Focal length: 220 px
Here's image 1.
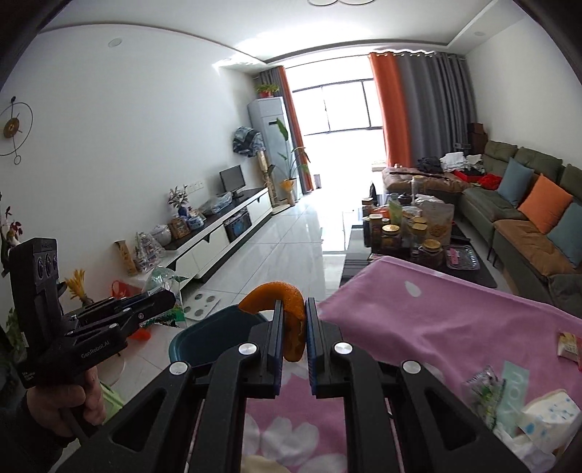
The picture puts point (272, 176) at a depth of 10.7 feet.
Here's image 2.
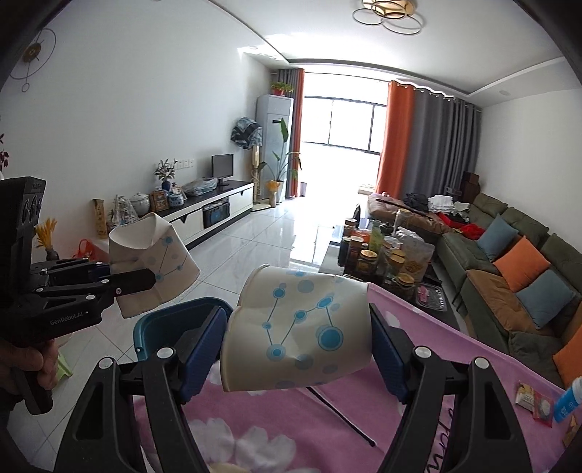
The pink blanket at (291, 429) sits 0.6 feet from the camera.
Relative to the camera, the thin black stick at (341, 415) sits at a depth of 0.6 feet.
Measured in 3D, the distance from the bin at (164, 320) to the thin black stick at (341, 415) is 1.1 feet.
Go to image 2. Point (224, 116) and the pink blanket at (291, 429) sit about 9.9 feet from each other.
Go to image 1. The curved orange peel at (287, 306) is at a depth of 0.4 feet.
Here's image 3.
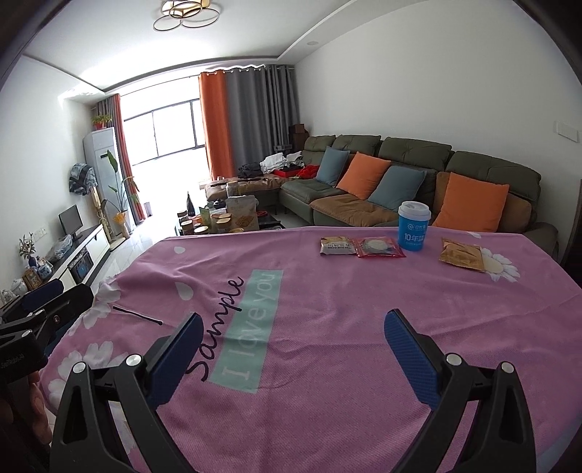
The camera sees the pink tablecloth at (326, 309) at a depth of 0.8 feet.
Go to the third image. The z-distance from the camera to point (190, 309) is 0.9 feet.
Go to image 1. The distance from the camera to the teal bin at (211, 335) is 1.4 feet.
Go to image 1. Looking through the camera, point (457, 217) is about 6.0 feet away.
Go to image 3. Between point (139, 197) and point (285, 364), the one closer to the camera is point (285, 364).
